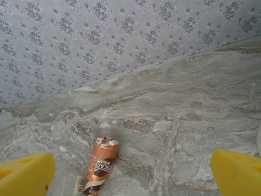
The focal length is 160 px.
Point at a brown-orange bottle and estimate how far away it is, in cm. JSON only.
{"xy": [101, 165], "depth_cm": 36.8}
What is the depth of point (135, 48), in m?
0.541
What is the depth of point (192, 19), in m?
0.467
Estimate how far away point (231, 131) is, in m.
0.361
